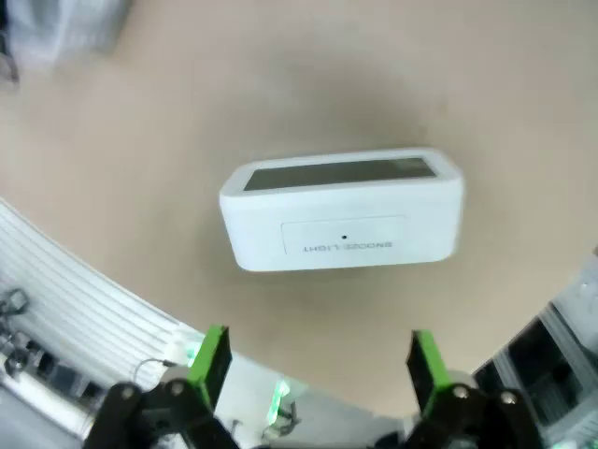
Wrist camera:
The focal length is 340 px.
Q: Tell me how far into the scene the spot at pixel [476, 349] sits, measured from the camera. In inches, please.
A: 11.8 inches
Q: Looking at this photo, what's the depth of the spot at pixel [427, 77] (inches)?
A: 7.8 inches
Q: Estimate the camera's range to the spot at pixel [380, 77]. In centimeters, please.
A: 20.1 centimeters
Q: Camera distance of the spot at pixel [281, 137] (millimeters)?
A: 225 millimeters
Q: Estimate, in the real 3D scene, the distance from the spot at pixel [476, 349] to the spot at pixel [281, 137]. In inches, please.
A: 10.9 inches
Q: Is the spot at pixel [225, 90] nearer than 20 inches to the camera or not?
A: Yes
